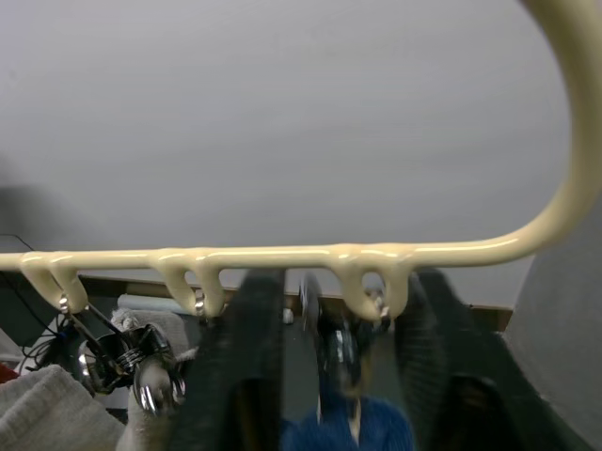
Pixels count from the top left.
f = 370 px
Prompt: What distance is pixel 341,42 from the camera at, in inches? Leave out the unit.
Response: 27.7

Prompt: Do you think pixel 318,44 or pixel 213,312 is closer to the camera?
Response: pixel 213,312

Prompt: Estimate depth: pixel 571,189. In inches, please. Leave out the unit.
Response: 2.8

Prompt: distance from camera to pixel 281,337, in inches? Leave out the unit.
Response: 2.7

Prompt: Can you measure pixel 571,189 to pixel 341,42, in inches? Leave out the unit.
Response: 28.4

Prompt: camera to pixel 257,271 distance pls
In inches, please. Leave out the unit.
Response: 3.1

